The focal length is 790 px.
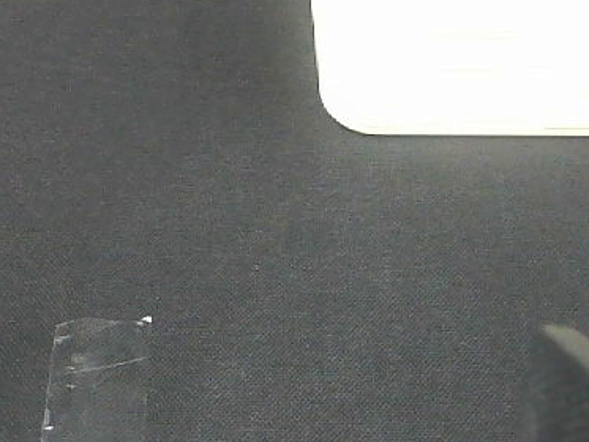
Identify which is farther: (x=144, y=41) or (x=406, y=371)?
(x=144, y=41)

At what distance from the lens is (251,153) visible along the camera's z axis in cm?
44.6

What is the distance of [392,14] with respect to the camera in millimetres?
373

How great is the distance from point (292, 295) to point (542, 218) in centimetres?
14.4

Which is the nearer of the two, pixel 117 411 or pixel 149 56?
pixel 117 411

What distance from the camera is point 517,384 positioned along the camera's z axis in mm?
376

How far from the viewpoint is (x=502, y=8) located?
36.8cm

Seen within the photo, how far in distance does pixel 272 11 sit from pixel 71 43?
0.433ft

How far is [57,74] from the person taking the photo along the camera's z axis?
0.470m

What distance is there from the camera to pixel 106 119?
0.452m

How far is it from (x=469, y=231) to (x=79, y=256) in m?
0.204

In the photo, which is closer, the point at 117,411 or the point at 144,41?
the point at 117,411

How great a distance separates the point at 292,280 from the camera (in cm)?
40.0

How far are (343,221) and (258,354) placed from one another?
0.294 feet

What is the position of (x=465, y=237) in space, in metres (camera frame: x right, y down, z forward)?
(0.089, 0.008, 0.422)

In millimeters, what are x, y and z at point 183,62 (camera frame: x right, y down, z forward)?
(-69, -99, 483)

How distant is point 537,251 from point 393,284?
0.261 ft

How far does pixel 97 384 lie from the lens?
1.185 feet

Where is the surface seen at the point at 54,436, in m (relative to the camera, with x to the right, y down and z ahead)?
(-0.105, 0.094, 0.346)

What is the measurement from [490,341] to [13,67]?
1.035ft

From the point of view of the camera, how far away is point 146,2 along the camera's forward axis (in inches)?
20.21
